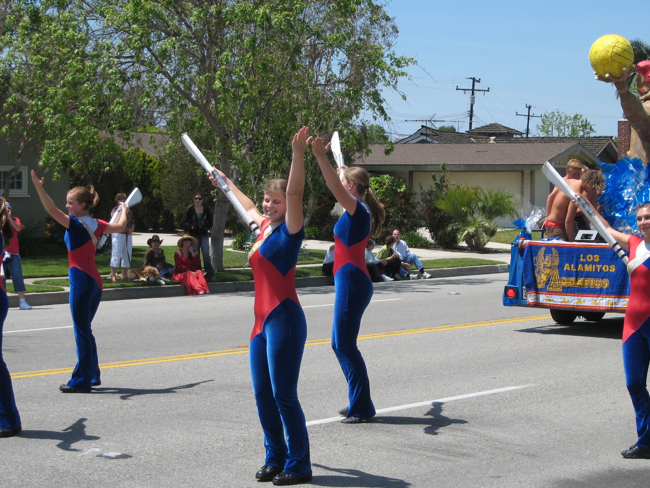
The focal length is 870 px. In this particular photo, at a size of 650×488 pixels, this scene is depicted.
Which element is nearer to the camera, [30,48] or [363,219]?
[363,219]

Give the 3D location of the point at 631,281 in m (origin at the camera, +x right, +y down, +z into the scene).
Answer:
(2.06, 0.25, 5.86)

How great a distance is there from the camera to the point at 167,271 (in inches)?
696

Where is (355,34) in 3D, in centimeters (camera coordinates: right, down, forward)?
(73, -499, 2079)

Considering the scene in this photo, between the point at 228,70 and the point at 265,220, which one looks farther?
the point at 228,70

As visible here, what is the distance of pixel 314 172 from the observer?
86.9 ft

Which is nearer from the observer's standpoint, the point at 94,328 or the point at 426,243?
the point at 94,328

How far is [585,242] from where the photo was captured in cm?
1109

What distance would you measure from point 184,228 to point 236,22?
4.35 metres

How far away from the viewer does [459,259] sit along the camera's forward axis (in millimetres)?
24199

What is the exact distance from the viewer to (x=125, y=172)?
29.0 metres

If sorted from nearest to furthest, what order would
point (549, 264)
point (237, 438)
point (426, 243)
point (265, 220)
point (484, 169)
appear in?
point (265, 220), point (237, 438), point (549, 264), point (426, 243), point (484, 169)

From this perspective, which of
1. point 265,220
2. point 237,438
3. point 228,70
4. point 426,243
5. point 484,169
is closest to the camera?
point 265,220

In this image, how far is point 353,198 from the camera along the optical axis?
599 centimetres

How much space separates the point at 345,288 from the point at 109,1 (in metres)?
13.3

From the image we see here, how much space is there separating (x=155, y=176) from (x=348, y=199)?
92.2ft

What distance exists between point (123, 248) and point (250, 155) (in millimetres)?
4621

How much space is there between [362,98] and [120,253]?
6.12m

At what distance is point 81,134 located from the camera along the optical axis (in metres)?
17.4

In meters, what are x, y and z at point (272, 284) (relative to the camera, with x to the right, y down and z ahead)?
(-0.30, 0.23, 5.00)

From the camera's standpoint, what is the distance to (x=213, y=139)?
20.3m

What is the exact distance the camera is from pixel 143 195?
110 feet

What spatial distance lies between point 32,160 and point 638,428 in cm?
2338
